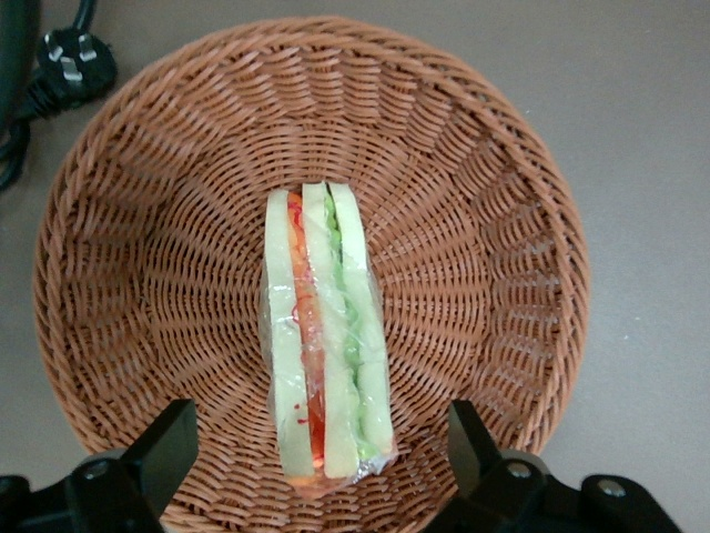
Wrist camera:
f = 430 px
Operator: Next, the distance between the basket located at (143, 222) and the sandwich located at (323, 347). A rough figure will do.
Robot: 0.15 meters.
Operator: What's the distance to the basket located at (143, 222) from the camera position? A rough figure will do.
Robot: 0.26 meters.
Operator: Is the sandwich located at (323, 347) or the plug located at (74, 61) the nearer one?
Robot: The sandwich.
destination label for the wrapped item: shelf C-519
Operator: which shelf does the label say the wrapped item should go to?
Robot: it should go to shelf C-519.
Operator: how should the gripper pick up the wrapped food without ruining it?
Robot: grip it gently across its sides so the soft bread doesn't get squashed.
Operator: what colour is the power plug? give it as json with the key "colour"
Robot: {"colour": "black"}
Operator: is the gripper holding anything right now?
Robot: no, nothing
